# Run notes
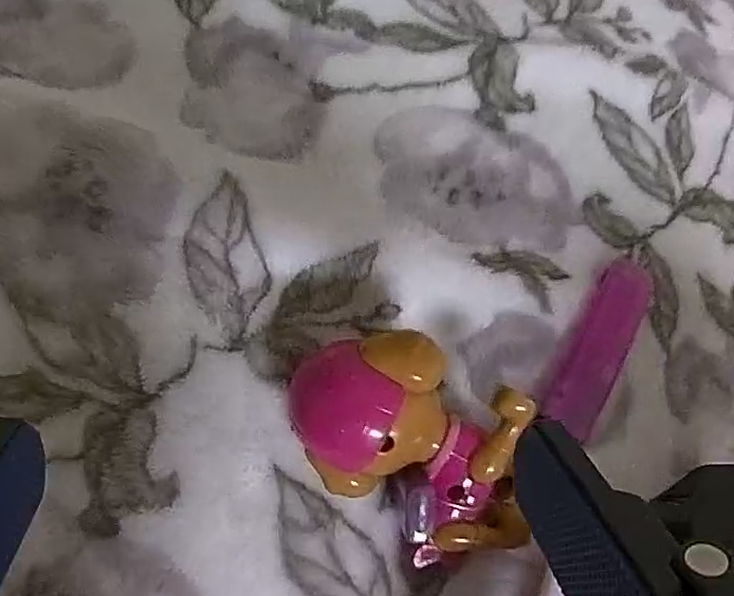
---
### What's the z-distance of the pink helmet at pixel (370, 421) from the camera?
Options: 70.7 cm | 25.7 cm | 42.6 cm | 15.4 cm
15.4 cm

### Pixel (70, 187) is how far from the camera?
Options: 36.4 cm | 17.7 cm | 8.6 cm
17.7 cm

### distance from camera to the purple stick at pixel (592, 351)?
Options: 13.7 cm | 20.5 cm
20.5 cm

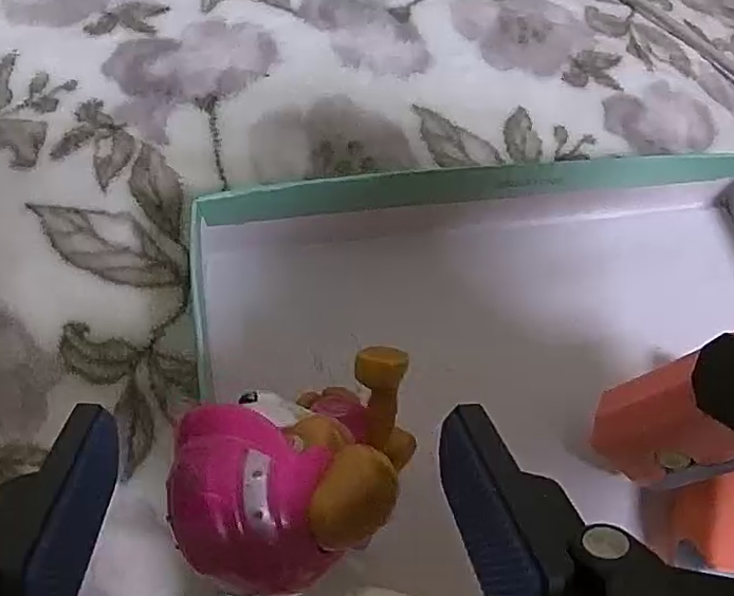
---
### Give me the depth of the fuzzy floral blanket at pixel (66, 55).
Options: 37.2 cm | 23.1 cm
23.1 cm

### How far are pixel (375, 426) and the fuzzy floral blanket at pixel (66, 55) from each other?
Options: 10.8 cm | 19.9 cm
19.9 cm

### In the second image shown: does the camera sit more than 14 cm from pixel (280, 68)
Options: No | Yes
Yes

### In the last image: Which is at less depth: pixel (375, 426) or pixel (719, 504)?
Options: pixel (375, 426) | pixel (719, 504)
pixel (375, 426)

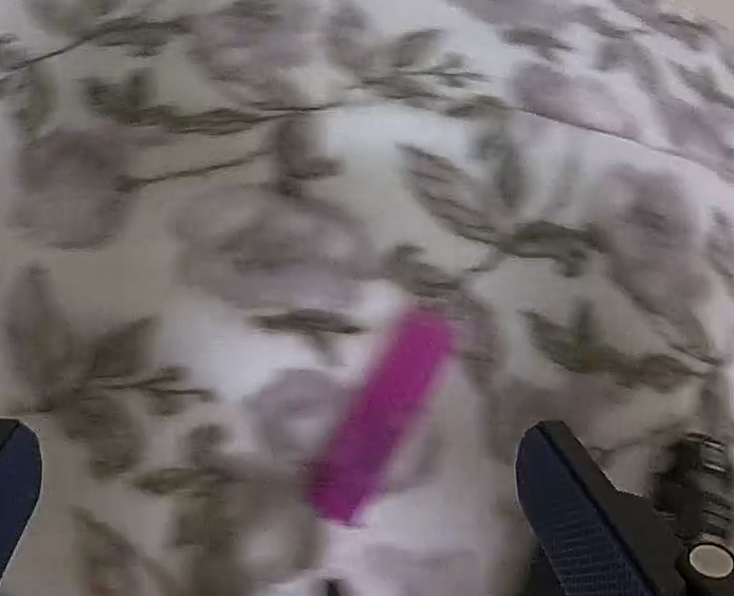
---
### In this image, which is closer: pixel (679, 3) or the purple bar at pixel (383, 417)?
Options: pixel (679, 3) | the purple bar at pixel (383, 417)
the purple bar at pixel (383, 417)

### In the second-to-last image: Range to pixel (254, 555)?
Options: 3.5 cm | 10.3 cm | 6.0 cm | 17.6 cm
10.3 cm

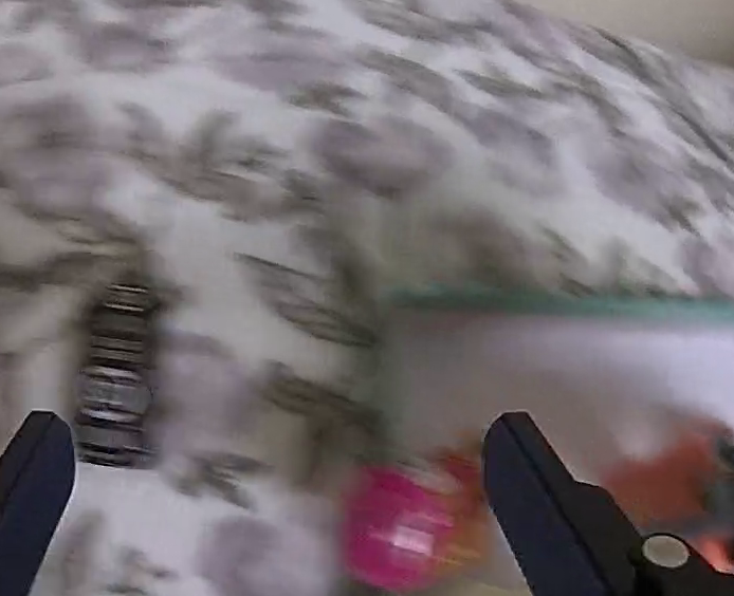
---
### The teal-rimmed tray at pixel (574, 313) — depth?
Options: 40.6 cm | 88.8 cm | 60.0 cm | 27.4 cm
27.4 cm

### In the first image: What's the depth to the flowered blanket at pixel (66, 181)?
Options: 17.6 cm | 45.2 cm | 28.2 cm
17.6 cm

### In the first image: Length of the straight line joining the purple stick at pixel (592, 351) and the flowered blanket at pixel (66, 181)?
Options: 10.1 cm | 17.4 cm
17.4 cm

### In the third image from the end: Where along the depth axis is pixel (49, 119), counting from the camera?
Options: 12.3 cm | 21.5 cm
21.5 cm

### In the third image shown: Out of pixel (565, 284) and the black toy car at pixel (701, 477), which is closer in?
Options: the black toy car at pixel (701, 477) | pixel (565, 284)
the black toy car at pixel (701, 477)

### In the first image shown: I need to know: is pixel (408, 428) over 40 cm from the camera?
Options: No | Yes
No

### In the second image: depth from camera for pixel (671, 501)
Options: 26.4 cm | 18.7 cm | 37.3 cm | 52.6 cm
18.7 cm

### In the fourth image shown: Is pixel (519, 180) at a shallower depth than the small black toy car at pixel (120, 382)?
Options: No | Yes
No

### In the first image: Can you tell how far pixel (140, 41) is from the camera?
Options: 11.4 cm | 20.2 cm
20.2 cm

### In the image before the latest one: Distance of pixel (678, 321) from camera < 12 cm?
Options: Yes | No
No

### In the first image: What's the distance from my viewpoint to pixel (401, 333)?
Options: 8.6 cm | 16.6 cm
16.6 cm

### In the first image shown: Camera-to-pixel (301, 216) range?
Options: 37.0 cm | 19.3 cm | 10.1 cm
19.3 cm

